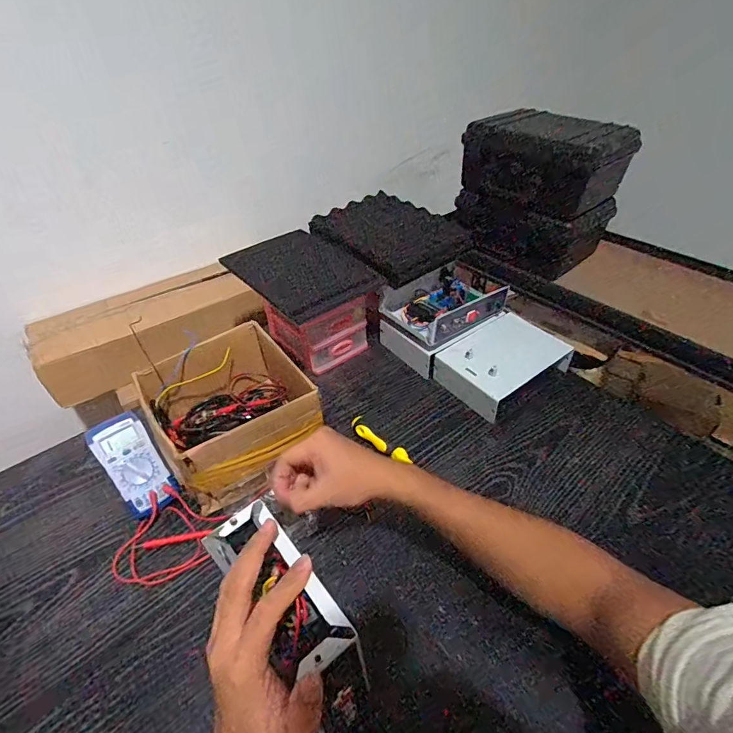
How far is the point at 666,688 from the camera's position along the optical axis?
11.82 inches

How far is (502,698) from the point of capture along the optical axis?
430 mm

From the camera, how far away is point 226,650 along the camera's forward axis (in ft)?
0.977

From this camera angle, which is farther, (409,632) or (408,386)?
(408,386)

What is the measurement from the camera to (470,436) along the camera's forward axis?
0.717m

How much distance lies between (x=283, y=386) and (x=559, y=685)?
0.518m

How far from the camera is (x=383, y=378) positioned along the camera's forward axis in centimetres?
78.3

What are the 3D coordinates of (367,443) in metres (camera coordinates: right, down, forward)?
(0.002, 0.120, 0.655)

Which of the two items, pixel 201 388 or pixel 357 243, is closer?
pixel 201 388

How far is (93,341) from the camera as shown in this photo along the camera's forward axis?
0.892 metres

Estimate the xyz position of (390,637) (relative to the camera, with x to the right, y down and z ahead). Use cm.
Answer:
(2.8, 31.2, 48.4)

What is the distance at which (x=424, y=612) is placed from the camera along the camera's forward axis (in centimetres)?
49.3

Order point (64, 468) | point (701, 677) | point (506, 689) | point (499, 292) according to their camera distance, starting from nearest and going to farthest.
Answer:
1. point (701, 677)
2. point (506, 689)
3. point (64, 468)
4. point (499, 292)

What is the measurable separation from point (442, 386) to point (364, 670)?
436 millimetres

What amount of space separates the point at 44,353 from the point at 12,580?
51.6cm

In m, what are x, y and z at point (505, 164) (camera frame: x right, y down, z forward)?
(0.269, -0.390, 0.816)

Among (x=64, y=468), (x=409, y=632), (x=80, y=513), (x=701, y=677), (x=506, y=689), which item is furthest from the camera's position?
(x=64, y=468)

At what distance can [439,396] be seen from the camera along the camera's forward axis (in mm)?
751

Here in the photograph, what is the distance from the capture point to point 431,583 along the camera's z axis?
0.507 metres

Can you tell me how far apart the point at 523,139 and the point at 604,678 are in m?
0.801

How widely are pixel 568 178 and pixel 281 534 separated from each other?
76.6 centimetres

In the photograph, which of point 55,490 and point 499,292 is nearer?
point 55,490

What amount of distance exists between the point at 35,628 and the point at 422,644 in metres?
0.433
